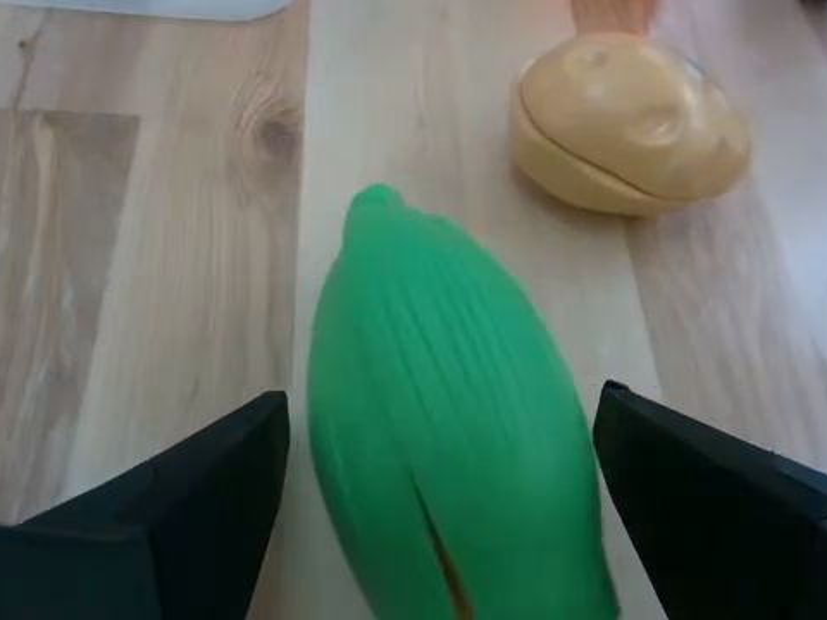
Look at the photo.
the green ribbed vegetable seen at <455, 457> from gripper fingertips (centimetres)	2.7
